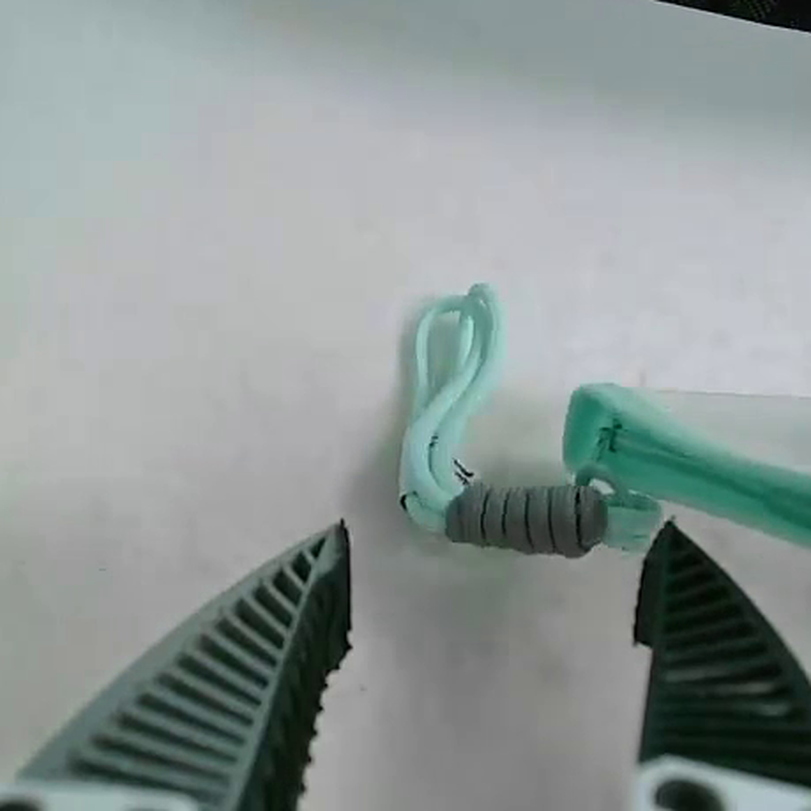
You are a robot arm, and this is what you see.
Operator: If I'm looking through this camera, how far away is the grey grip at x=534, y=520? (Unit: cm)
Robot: 17.6 cm
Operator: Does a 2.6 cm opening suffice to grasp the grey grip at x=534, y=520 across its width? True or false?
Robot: true
